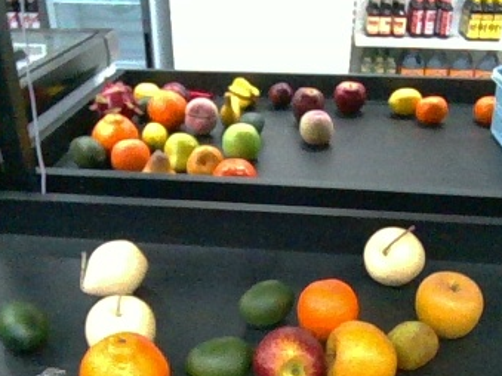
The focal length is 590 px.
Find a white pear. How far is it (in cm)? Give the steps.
Position in the image: (116, 313)
Edge pixels: (87, 322), (153, 315)
Size in pixels = √((153 − 87)² + (322 − 315)²) = 66 px
Physical size ≈ 8.0 cm
Depth = focal length × physical size / size in pixels = 590 × 8.0 / 66 = 71.5 cm
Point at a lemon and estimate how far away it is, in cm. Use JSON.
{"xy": [406, 98], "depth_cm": 169.5}
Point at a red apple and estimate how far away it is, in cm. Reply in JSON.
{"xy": [288, 356], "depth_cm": 66.2}
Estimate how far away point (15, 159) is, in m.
1.016
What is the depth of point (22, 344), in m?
0.735
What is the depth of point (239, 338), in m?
0.790
